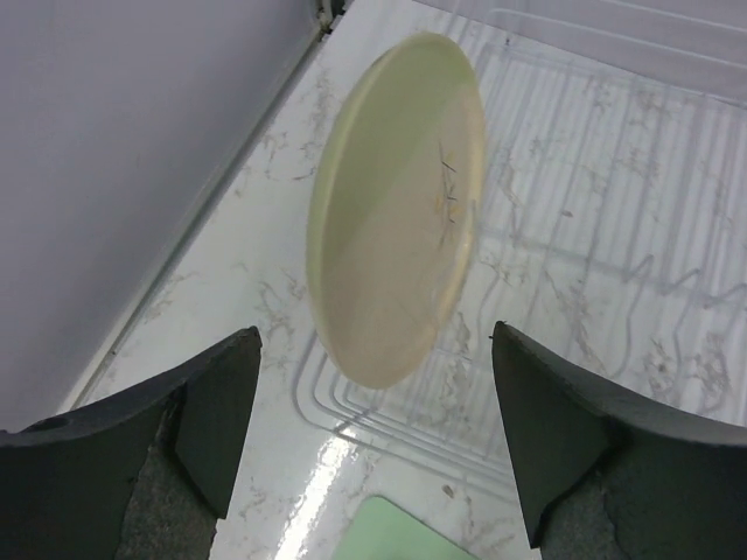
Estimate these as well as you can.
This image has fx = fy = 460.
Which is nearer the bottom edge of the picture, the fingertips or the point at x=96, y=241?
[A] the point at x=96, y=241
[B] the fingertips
[B]
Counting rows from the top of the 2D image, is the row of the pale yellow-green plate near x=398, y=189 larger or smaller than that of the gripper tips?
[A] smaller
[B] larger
[A]
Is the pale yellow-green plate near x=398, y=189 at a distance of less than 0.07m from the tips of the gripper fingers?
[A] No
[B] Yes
[A]
